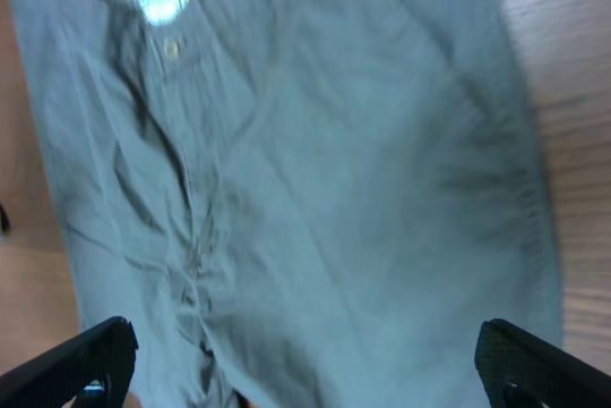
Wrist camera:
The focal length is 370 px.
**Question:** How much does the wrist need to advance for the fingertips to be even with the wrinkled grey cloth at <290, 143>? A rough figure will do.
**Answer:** about 208 millimeters

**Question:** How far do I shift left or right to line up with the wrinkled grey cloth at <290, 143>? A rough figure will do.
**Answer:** 13 millimeters left

